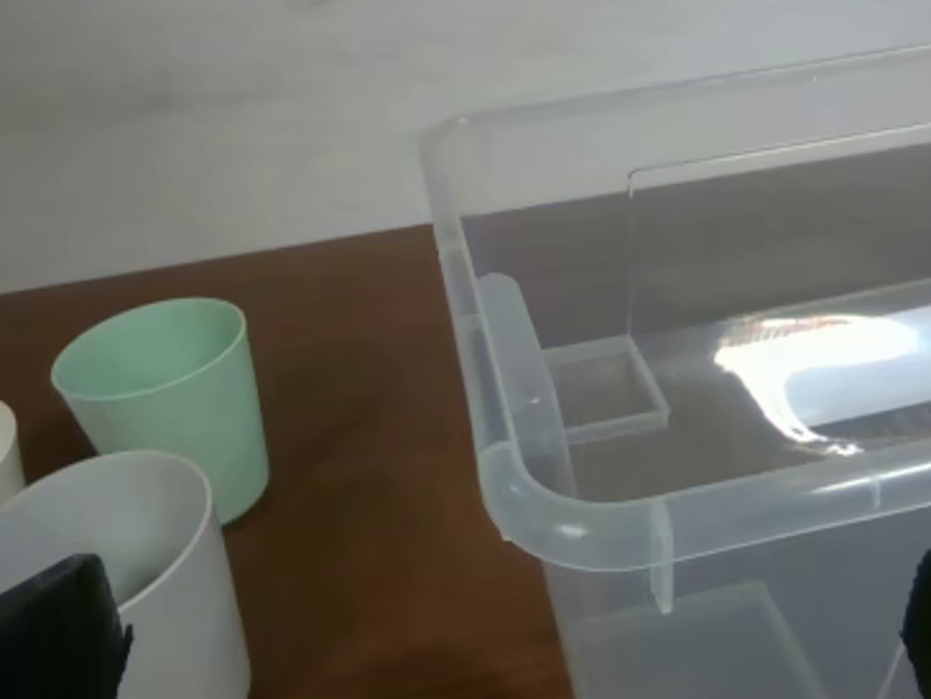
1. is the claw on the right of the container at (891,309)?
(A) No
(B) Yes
(A) No
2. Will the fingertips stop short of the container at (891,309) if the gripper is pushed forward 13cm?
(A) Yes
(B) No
(A) Yes
